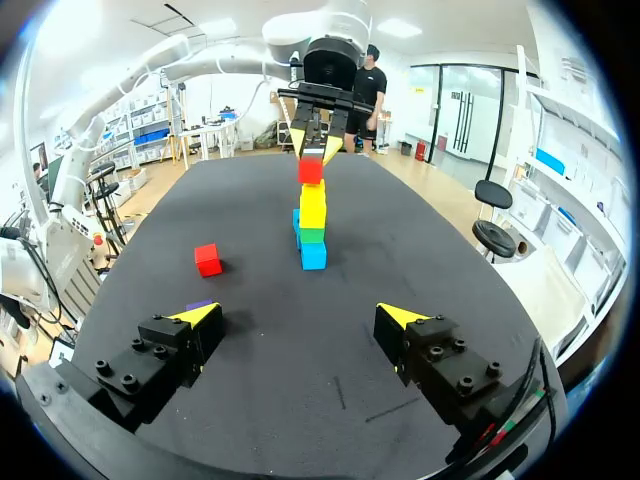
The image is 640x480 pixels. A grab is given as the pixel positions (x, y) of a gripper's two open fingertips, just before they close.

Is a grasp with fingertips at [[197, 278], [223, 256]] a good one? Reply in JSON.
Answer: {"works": true}

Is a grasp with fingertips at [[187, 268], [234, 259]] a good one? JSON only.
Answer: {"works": true}

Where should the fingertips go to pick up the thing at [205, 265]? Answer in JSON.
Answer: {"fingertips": [[192, 269], [228, 261]]}

